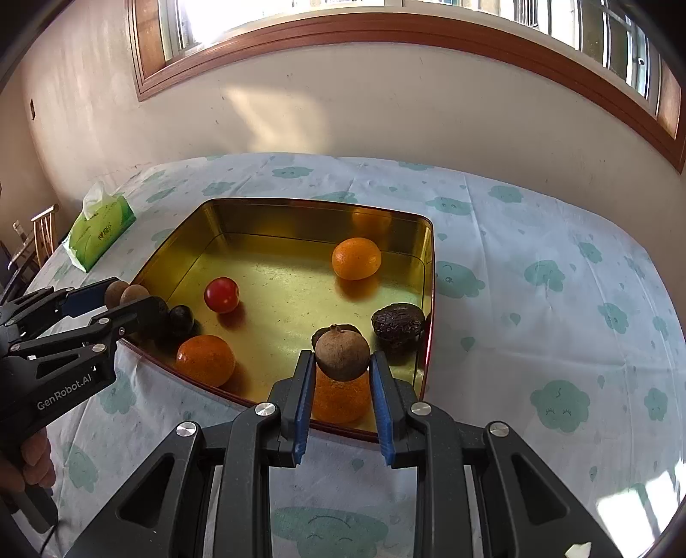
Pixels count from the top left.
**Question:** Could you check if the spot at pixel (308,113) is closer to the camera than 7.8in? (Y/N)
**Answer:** N

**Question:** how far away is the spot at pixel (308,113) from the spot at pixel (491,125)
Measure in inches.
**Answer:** They're about 14.8in apart.

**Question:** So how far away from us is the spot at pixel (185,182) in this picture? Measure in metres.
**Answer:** The spot at pixel (185,182) sits about 0.414m away.

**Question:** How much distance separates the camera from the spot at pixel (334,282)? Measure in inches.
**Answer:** 9.1in or so.

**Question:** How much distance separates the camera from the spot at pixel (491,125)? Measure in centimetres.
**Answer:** I'd say 37.0cm.

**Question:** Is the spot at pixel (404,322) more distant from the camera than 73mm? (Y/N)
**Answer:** Y

